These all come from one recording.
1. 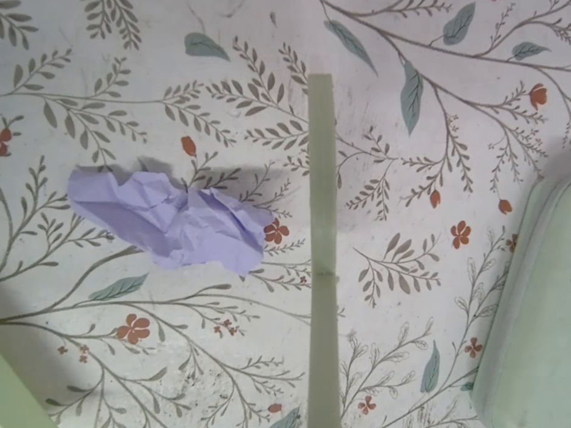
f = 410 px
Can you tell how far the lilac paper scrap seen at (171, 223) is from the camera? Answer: about 22.0cm
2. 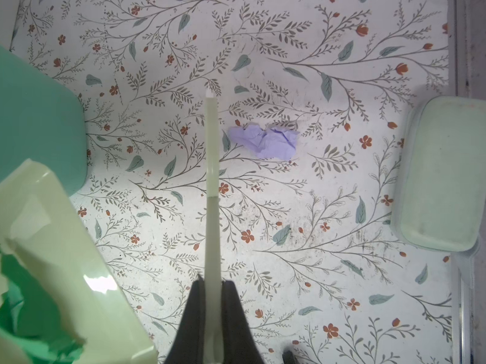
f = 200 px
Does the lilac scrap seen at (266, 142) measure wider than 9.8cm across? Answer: no
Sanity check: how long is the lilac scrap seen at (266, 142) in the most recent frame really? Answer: about 9.6cm
